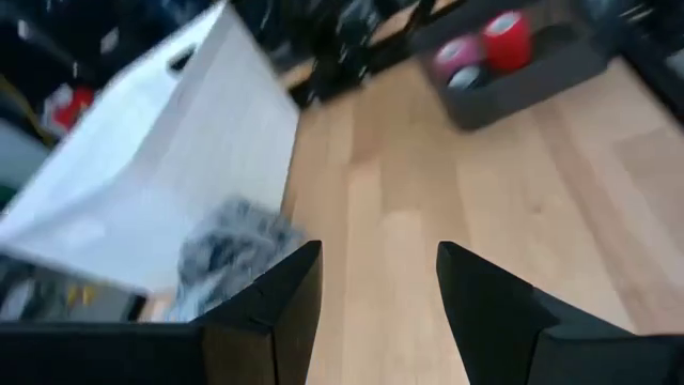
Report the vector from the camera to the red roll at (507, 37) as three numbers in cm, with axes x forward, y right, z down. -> (41.3, 19.5, -19.1)
